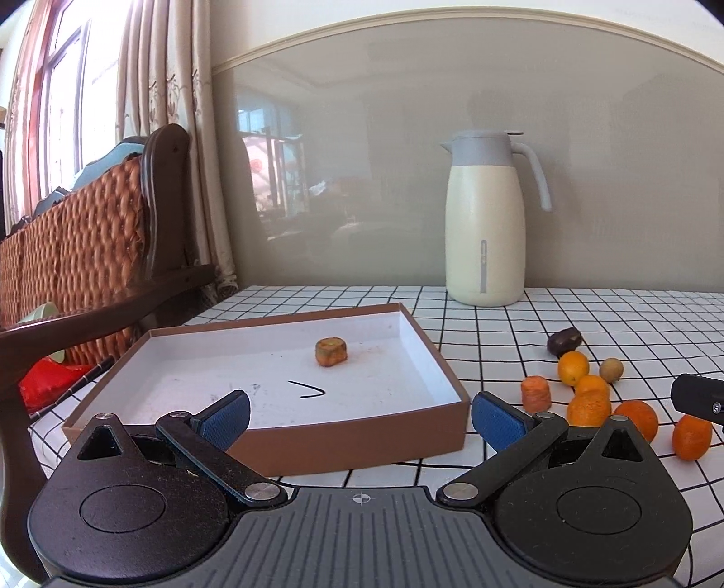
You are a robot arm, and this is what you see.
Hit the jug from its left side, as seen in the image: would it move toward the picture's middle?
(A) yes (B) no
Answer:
(B) no
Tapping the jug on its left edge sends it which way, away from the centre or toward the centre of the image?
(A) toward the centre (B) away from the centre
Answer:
(B) away from the centre
